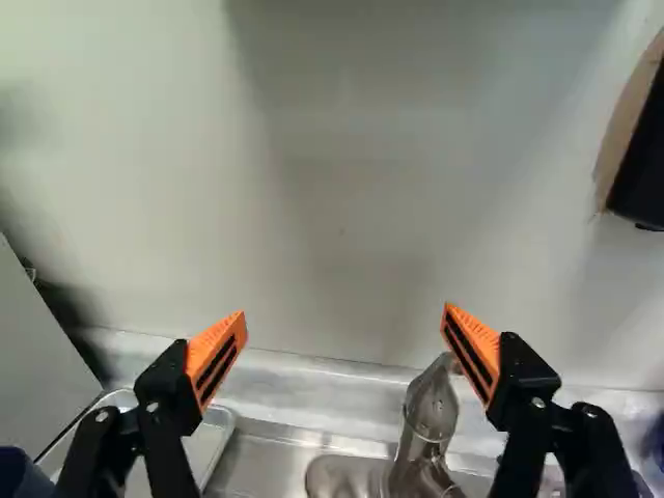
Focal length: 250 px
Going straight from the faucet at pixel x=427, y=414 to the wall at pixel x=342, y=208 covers 20.9 cm.
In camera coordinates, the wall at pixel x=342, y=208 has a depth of 26.2 cm.
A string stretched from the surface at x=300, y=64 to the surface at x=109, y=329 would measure 51.1 cm.
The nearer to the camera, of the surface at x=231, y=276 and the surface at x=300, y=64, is the surface at x=300, y=64.
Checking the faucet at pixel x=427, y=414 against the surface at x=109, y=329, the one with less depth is the faucet at pixel x=427, y=414.
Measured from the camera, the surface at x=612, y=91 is 18.4 cm away.
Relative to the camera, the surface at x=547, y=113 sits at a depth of 19.8 cm.
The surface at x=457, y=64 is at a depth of 19.3 cm.
